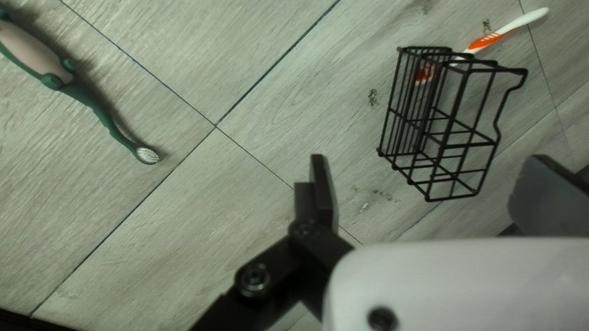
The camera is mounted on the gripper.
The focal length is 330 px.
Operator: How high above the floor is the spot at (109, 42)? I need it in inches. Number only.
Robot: 0.0
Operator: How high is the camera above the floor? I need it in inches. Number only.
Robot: 11.8
